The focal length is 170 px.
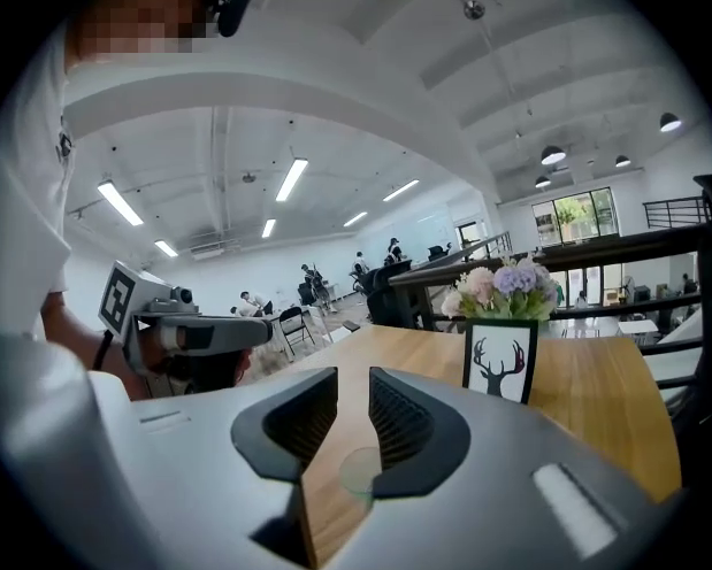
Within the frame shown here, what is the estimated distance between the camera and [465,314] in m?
0.350

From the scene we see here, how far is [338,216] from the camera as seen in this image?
571.0 cm

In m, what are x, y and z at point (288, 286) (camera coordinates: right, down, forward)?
(-2.256, 0.057, 5.567)

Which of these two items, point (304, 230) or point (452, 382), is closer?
point (452, 382)

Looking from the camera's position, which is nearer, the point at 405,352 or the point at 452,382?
the point at 452,382

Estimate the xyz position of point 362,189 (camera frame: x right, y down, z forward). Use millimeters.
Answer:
(203, -2915, 4874)

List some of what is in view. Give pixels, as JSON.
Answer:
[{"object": "cup", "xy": [361, 471]}]

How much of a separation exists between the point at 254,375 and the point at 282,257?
3.926m

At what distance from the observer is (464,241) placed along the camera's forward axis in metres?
4.520

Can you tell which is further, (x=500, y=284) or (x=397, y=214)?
(x=397, y=214)

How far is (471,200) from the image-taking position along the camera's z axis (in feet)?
13.166

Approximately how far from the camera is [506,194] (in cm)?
407.7

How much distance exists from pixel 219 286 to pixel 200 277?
64.3 centimetres

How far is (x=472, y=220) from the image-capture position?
4.185 meters

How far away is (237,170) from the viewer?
252.1cm

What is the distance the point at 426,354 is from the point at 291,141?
357.6 centimetres

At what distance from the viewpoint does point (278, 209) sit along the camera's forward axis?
4514 mm

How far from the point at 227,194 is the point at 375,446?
14.421ft
